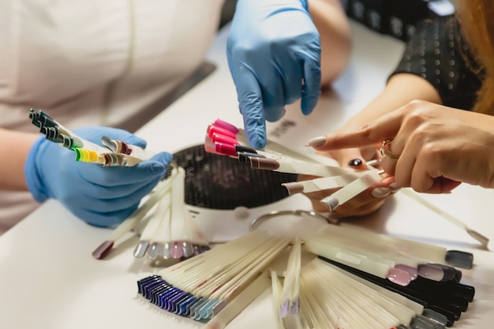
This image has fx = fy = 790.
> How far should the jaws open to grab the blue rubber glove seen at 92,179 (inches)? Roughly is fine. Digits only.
4
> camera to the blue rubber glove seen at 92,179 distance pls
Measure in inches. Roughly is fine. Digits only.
29
